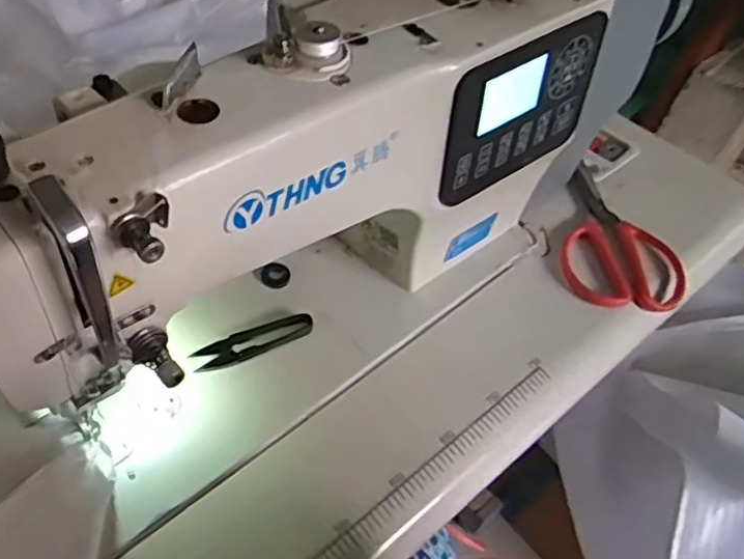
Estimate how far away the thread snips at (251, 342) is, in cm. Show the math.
Opposite edges: (195, 369), (313, 324)
True size ~ 9.8 cm
Apparent size = sqrt((313 - 195)**2 + (369 - 324)**2) = 126 px
Focal length ~ 670 px
Distance = focal length * true size / apparent size = 670 * 9.8 / 126 = 52.1 cm
